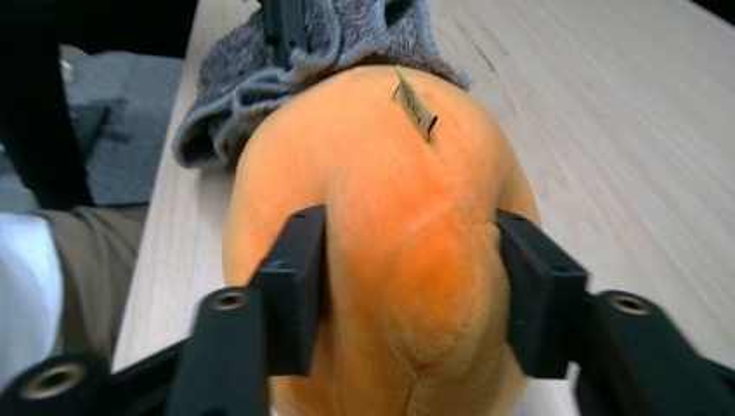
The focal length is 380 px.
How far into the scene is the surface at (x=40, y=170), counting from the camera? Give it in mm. Somewhere near 399 mm.
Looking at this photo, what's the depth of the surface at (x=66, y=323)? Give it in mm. It's 243 mm away.
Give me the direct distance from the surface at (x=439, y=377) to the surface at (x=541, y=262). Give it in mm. Estimated: 31 mm.
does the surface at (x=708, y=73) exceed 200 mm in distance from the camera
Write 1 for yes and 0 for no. 1
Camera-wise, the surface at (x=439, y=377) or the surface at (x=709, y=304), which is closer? The surface at (x=439, y=377), by the look of it.
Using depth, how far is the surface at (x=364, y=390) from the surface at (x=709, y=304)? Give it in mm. About 218 mm apart.
